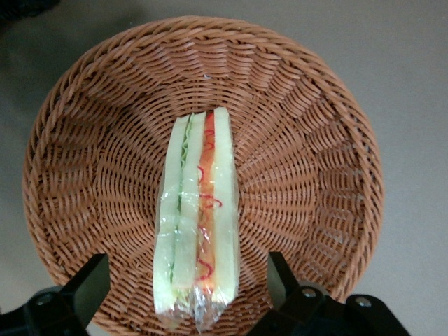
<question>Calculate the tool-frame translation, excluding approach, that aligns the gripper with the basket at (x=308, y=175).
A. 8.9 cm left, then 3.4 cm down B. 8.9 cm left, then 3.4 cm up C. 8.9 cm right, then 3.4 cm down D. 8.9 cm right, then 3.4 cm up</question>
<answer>D</answer>
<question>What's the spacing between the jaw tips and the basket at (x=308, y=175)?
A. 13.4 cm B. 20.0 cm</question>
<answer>A</answer>
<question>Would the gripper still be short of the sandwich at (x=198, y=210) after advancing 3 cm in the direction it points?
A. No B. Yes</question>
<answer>A</answer>
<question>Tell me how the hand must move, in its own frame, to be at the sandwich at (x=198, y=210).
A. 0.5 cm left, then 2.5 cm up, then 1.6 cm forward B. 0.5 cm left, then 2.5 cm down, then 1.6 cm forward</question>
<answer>A</answer>
